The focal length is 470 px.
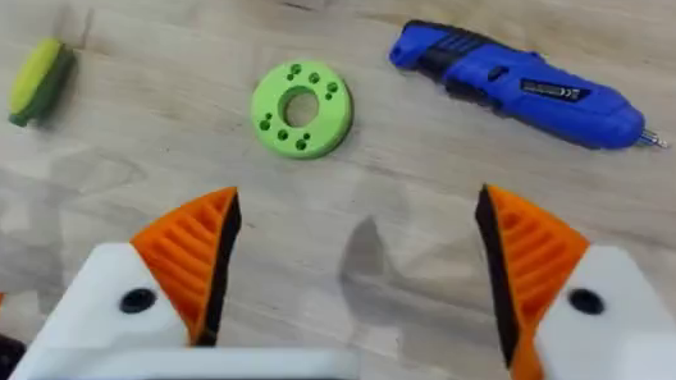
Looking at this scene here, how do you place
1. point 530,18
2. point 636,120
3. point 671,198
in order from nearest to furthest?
point 636,120 < point 671,198 < point 530,18

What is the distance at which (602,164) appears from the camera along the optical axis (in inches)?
14.93

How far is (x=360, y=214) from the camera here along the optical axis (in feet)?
1.354

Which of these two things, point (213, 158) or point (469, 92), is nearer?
point (469, 92)

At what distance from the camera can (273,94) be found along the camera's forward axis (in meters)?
0.418

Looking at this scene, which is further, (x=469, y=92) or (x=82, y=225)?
(x=82, y=225)

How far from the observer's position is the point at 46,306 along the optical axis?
0.463 meters

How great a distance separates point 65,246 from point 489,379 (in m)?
0.408

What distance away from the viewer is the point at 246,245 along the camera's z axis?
42.9cm

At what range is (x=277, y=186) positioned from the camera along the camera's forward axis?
430mm

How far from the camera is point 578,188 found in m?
0.381

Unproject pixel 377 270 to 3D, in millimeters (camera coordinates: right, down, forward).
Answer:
(34, 69, 405)

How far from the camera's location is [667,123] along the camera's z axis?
37.3 cm

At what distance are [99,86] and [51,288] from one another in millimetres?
204

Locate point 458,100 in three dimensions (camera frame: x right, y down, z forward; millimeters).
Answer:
(106, -79, 407)

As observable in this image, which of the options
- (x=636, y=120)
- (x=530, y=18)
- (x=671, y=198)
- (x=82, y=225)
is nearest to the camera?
(x=636, y=120)

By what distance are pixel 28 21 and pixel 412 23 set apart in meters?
0.412

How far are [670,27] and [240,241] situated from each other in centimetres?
41.4

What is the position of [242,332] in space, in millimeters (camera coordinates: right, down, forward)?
(-84, 126, 422)

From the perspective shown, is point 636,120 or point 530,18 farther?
point 530,18

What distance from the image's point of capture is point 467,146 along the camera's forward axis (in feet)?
1.317

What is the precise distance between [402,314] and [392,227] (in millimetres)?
73

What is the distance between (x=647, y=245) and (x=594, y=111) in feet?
0.385
